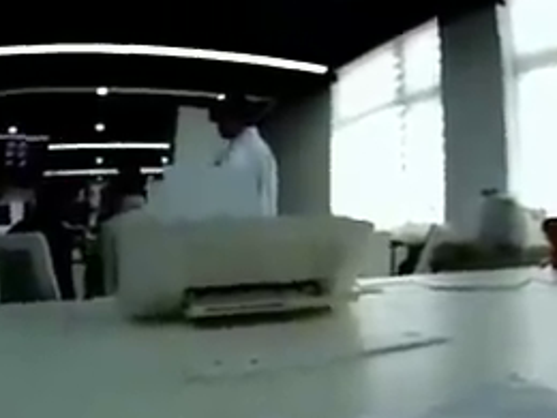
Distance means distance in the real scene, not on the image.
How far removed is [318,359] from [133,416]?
0.20 meters

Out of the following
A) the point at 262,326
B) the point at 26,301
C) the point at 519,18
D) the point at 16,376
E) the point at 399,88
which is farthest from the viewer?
the point at 399,88

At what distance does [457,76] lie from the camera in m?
3.15

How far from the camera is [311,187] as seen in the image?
5228 mm

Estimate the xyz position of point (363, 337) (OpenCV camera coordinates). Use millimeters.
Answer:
(97, 148, 502)

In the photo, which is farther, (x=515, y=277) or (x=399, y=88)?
(x=399, y=88)

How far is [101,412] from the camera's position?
28.4 cm

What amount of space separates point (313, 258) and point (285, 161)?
16.770 feet

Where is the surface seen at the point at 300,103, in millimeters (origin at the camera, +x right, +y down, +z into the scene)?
(259, -1320, 5579)

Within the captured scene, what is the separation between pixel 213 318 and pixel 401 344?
0.30m

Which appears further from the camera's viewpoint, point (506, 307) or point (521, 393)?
point (506, 307)

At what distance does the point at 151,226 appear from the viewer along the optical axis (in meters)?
0.64

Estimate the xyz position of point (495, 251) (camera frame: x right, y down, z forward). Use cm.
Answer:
(116.5, 20.9, 222.7)

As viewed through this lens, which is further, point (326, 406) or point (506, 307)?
point (506, 307)

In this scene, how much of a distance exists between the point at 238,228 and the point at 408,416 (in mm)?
469

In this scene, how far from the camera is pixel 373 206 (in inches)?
164.17

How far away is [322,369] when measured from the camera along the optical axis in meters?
0.39

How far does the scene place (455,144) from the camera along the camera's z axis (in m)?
3.16

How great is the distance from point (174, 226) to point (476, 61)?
3.03 m

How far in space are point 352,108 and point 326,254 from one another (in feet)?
13.26

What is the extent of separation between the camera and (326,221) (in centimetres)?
74.7

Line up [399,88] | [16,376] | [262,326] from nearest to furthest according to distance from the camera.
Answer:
[16,376]
[262,326]
[399,88]

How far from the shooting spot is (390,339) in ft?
1.59
